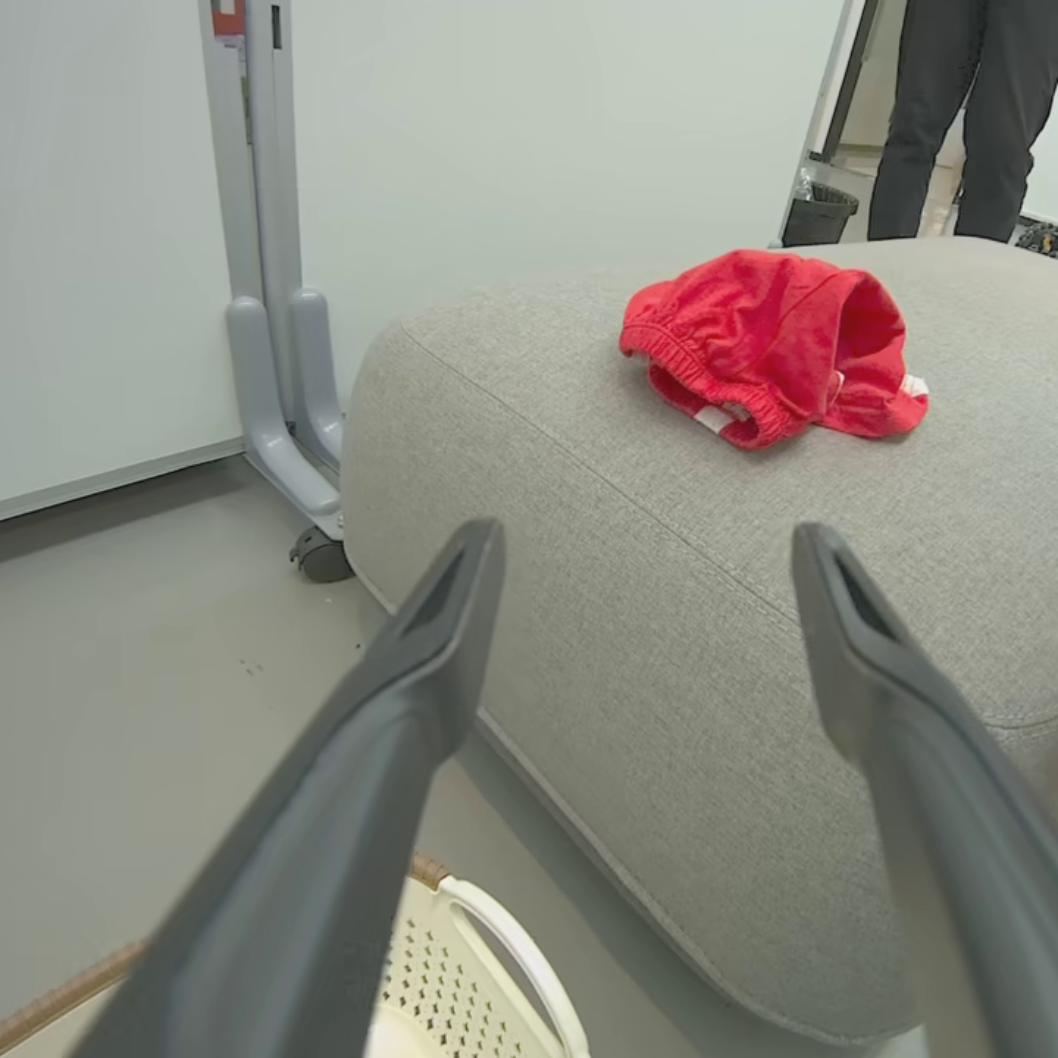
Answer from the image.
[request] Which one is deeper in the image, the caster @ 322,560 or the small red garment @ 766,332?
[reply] Of the small red garment @ 766,332 and the caster @ 322,560, the one with the larger depth is the caster.
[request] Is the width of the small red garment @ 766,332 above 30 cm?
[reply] Nope
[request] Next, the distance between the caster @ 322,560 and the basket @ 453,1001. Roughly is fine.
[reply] In the real scene, the caster @ 322,560 and the basket @ 453,1001 are separated by 46 cm, point to point.
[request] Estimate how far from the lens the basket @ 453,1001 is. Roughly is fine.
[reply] The basket @ 453,1001 has a depth from the camera of 41 cm.
